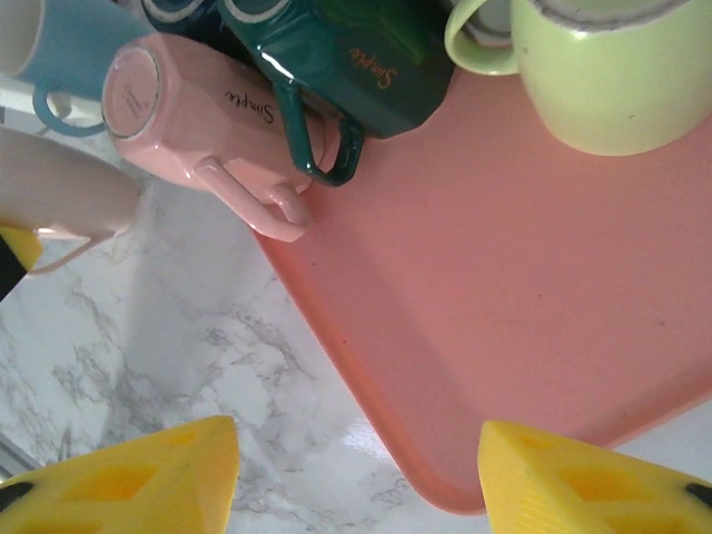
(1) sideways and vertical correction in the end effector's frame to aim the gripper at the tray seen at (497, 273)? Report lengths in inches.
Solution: 2.9 right; 1.1 down
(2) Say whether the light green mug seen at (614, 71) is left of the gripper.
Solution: no
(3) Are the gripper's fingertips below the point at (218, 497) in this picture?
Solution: no
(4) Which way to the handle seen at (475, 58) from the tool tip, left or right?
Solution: right
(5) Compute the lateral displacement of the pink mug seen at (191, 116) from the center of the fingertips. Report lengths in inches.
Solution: 3.2 left
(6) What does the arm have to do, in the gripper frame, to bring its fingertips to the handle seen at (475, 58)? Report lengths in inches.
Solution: 2.3 right; 3.1 up; 6.8 forward
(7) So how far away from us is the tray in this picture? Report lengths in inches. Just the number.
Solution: 9.3
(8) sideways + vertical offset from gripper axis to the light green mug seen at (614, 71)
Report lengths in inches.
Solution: 3.1 right; 2.8 up
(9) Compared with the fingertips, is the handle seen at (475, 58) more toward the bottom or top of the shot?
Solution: top
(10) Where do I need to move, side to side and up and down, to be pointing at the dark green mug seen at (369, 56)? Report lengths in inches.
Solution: 0.2 right; 3.1 up
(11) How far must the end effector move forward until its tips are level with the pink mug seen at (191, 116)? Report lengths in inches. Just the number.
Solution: 6.0
